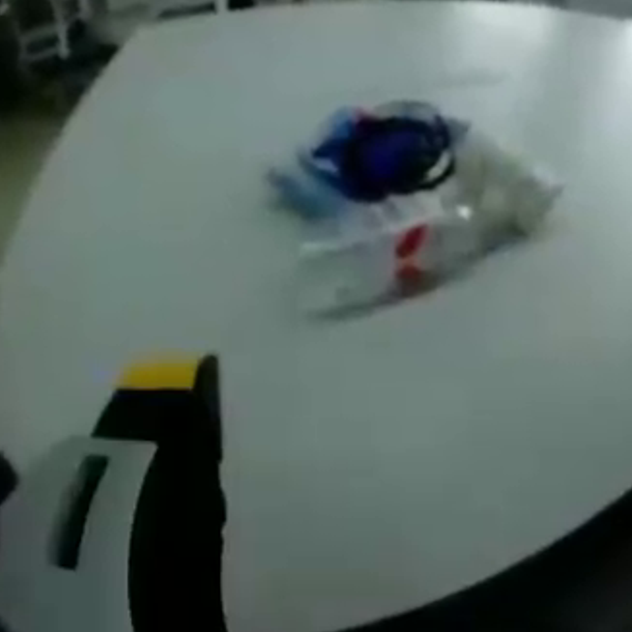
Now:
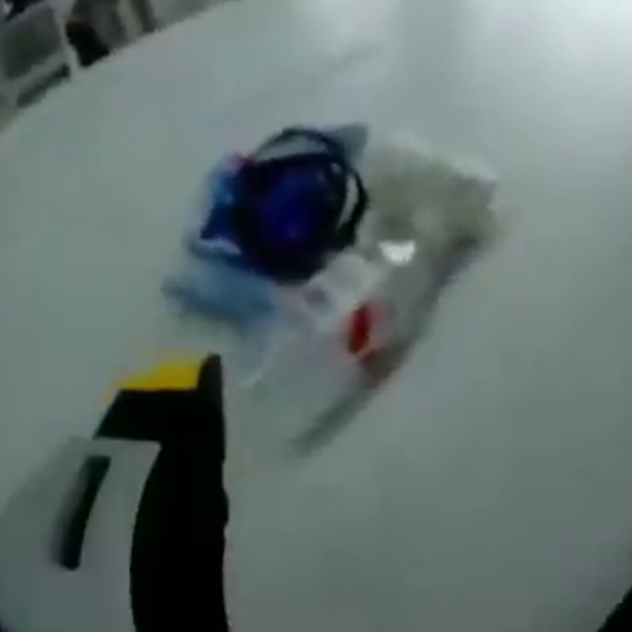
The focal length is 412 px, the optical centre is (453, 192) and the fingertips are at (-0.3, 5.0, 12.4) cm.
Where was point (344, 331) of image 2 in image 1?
[401, 236]
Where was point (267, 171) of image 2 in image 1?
[382, 125]
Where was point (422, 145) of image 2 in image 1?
[509, 149]
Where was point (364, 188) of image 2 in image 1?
[454, 161]
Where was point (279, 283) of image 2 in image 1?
[360, 200]
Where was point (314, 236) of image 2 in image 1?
[400, 179]
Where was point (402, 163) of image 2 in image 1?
[489, 154]
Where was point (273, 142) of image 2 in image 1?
[395, 105]
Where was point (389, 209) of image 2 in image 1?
[467, 183]
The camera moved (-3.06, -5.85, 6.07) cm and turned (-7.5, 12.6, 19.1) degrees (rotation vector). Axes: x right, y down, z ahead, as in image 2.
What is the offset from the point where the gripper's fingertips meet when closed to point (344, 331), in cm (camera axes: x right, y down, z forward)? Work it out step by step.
In image 1: (401, 236)
Lens distortion: too large to triangulate
Estimated depth ≈ 20.5 cm
Right of the camera ≈ -5.8 cm
Down from the camera ≈ 7.4 cm
Offset = (right, down, depth) - fingertips = (-5.8, 7.4, 20.5) - (-0.3, 5.0, 12.4) = (-5.5, 2.4, 8.1) cm
Would the fingertips close on that exact spot? no
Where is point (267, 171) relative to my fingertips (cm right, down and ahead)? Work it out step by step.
In image 1: (382, 125)
Lens distortion: noticeable, but triangulation still works here
With the camera's turn undone = (382, 125) rotated by (7.5, -12.6, -19.1) degrees = (252, 108)
Parallax in y = 108 - 171 = -63 px
Pixels from centre = 108 - 192 = -84 px
Depth = (focal length · move down - pixels from centre · move ahead) / parallax = (412 · (-5.85) - (-84) · 6.07) / (-63) = (-2410.2 - (-509.88)) / (-63) = -1900.32 / (-63) = 30.2 cm
Right of the camera ≈ -14.7 cm
Down from the camera ≈ -1.7 cm
Offset = (right, down, depth) - fingertips = (-14.7, -1.7, 30.2) - (-0.3, 5.0, 12.4) = (-14.4, -6.7, 17.8) cm
Would the fingertips close on that exact spot? no
